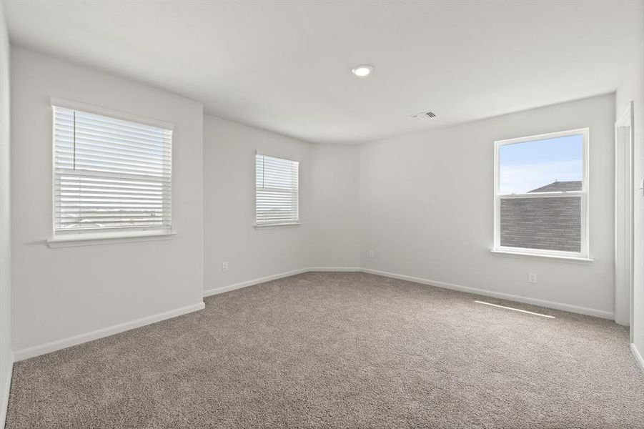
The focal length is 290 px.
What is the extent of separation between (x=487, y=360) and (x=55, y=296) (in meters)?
3.58

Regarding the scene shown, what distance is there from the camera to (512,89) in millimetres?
3092

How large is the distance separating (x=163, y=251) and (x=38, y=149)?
1.35m

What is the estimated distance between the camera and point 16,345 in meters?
2.28

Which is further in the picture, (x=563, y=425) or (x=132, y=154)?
(x=132, y=154)

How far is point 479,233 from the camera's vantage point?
4.15 meters

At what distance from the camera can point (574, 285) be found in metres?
3.40

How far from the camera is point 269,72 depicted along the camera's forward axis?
2.74 meters

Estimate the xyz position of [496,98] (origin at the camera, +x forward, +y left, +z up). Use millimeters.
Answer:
(3326, -1974, 1314)

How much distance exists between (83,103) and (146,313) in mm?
2073

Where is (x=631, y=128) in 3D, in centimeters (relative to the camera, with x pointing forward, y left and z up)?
(253, -266, 74)

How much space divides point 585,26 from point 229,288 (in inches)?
179

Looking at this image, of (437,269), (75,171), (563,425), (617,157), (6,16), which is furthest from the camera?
(437,269)

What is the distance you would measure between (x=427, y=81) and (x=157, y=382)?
341 centimetres

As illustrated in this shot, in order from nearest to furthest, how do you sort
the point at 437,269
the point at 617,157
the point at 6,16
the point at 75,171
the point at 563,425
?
the point at 563,425 → the point at 6,16 → the point at 75,171 → the point at 617,157 → the point at 437,269

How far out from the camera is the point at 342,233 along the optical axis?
5668 millimetres

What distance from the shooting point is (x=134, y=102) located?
2.93 metres

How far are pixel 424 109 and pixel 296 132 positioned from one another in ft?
6.79

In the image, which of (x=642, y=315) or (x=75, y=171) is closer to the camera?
(x=642, y=315)

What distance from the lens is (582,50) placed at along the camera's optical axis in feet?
7.70

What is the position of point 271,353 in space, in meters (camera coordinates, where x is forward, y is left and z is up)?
(2.41, 0.41, -1.14)

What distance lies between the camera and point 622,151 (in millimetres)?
3012

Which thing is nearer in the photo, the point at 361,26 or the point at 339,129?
the point at 361,26
